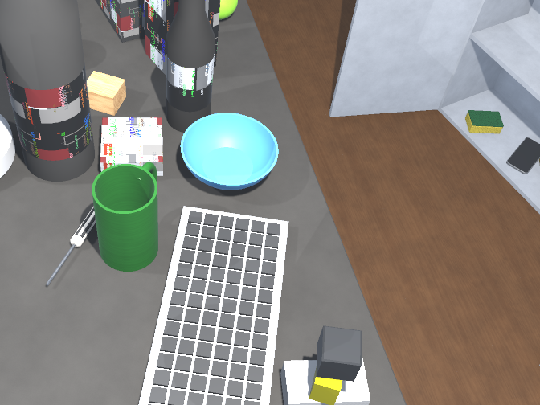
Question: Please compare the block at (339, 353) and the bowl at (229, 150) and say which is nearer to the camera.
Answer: That's the block.

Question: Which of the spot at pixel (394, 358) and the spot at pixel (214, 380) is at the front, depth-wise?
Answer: The nearer one is the spot at pixel (214, 380).

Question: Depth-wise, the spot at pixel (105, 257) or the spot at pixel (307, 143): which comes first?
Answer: The spot at pixel (105, 257) is in front.

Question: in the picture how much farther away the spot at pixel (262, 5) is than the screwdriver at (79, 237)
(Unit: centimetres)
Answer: 174.9 cm farther.

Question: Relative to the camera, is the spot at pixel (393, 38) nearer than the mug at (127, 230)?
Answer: No.

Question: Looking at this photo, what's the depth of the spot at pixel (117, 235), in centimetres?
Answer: About 77.9 cm.

